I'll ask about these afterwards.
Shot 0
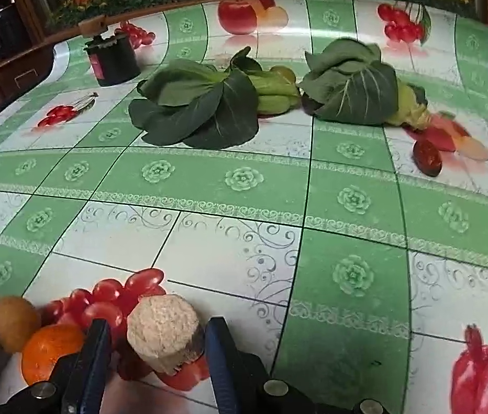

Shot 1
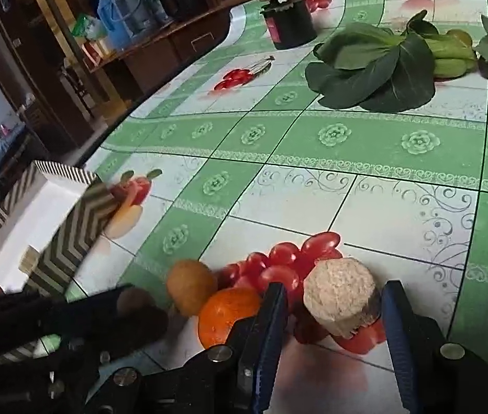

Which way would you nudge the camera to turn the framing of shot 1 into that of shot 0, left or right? right
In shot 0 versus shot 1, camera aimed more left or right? right
